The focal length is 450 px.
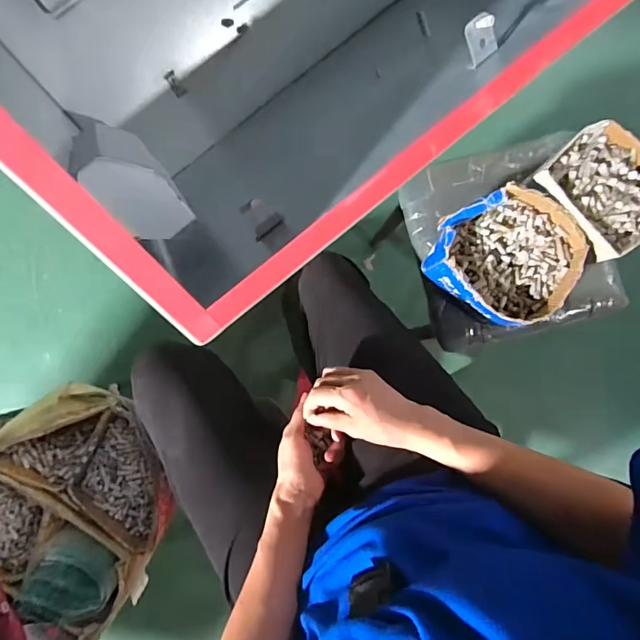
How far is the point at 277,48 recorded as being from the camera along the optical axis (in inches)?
18.75

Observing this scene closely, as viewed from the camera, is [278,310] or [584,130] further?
[278,310]

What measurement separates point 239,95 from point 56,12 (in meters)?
0.173

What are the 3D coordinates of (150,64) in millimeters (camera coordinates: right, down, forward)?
(-167, -252, 438)

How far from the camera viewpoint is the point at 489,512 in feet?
1.294

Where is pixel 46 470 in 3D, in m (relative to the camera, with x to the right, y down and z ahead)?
(-0.381, 0.209, 0.618)

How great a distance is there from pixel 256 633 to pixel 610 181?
599 mm

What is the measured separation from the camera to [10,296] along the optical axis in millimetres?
1071

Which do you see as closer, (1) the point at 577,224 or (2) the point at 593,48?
(1) the point at 577,224

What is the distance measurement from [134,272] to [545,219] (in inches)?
19.60

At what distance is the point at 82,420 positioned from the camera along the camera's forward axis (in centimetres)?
65.0

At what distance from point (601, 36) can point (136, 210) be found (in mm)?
1500

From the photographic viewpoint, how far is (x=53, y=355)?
1082mm

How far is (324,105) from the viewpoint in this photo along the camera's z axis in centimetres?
49.9

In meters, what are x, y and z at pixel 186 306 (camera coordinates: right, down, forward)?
(-0.072, -0.007, 0.239)

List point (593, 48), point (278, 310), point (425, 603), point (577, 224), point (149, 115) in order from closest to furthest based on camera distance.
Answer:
point (425, 603) < point (149, 115) < point (577, 224) < point (278, 310) < point (593, 48)

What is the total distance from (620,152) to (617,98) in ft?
3.426

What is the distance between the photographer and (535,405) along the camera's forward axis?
45.78 inches

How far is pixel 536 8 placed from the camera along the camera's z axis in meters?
0.317

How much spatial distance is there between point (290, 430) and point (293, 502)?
0.075 meters

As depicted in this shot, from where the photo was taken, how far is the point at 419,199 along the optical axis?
2.115ft

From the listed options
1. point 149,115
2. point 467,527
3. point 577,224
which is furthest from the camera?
point 577,224
